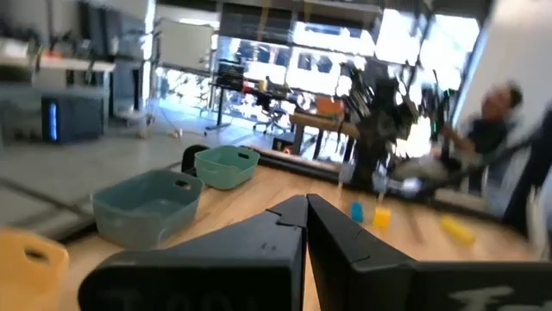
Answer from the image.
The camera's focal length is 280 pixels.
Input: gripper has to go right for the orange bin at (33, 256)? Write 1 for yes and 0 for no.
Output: 0
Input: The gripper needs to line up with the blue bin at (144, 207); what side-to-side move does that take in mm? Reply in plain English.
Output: 236 millimetres left, approximately.
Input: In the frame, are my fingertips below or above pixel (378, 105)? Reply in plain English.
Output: In the frame, the fingertips are below pixel (378, 105).
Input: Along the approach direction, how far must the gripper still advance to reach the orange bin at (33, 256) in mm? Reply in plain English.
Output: The orange bin at (33, 256): 125 millimetres.
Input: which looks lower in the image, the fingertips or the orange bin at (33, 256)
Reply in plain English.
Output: The orange bin at (33, 256) is lower in the image.
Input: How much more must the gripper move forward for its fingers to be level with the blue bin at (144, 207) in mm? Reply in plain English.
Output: 311 millimetres more.
